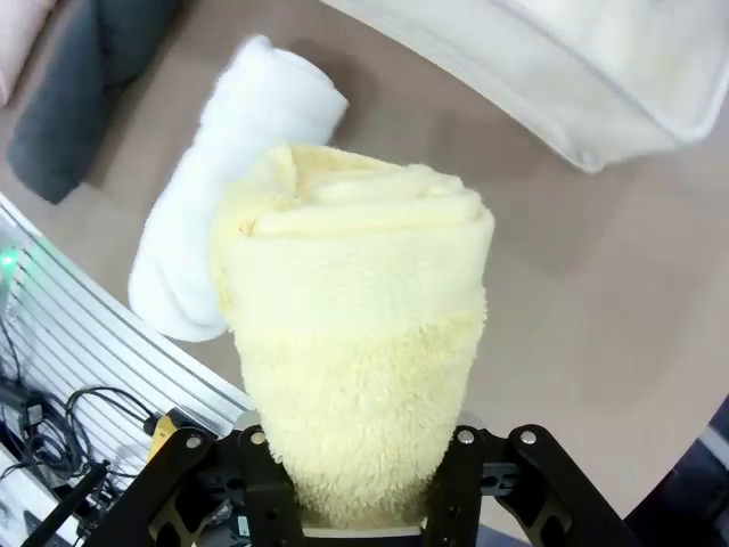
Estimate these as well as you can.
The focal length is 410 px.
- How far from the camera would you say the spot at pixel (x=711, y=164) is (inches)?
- Roughly 10.8 inches from the viewpoint.
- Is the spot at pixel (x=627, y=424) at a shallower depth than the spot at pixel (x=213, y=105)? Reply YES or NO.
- NO
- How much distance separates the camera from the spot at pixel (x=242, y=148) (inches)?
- Its depth is about 9.1 inches.
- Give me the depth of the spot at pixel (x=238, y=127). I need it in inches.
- The spot at pixel (x=238, y=127) sits about 8.9 inches away.
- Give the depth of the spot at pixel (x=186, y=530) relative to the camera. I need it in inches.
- 3.4 inches or so.
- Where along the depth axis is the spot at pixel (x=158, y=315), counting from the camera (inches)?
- Depth: 10.2 inches.
